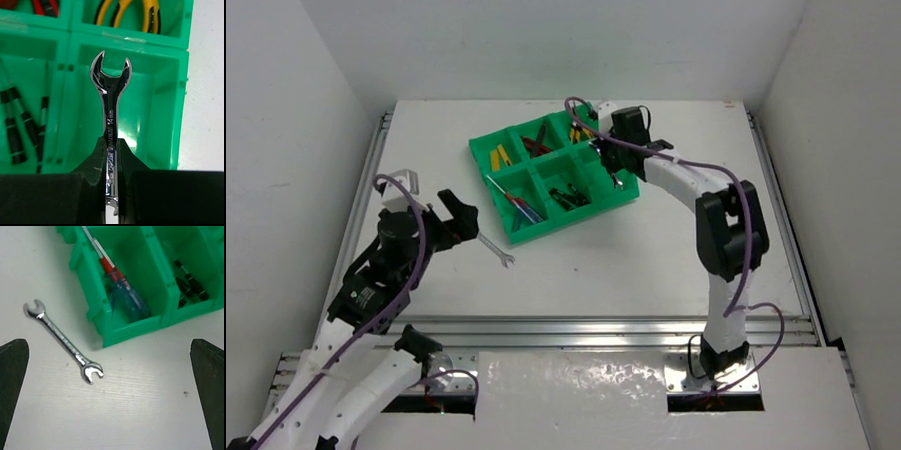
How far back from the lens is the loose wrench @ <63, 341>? 405 millimetres
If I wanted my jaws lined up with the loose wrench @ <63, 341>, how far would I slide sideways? Left 77 millimetres
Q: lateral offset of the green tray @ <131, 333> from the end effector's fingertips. Right 25 millimetres
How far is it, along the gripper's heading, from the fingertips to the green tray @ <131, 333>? 160 millimetres
